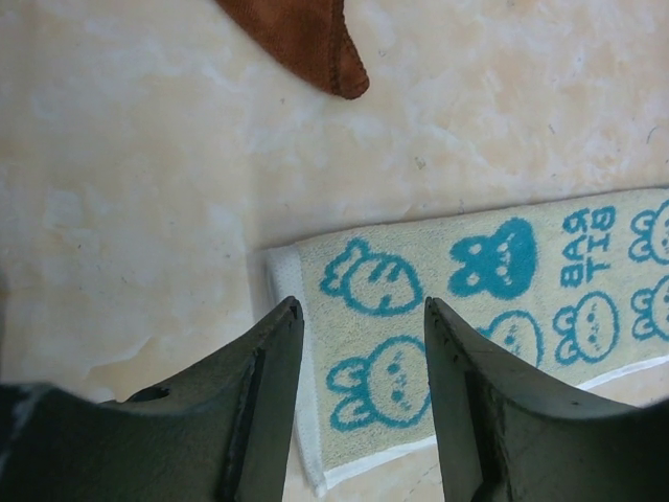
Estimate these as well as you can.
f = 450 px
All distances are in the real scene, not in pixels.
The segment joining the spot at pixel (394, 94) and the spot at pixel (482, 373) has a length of 20cm.
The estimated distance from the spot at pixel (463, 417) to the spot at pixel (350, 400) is 16cm.
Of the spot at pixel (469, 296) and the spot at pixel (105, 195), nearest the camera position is the spot at pixel (105, 195).
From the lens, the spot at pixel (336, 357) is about 24cm away.
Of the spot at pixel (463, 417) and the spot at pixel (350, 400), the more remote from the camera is the spot at pixel (350, 400).
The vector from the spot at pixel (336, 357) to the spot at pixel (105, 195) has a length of 13cm.
